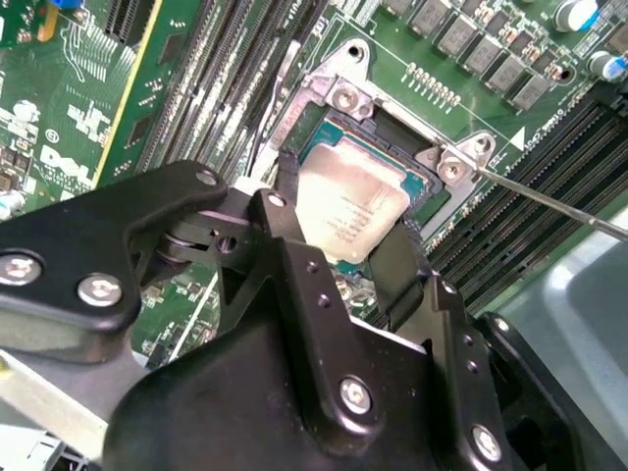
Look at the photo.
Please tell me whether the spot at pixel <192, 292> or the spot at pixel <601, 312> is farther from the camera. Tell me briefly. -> That would be the spot at pixel <192, 292>.
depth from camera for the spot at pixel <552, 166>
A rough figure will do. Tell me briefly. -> 6in or so.
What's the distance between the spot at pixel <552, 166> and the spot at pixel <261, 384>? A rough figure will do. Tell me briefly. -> Just about 5in.
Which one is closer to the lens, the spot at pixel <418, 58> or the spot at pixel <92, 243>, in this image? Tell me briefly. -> The spot at pixel <92, 243> is nearer the lens.
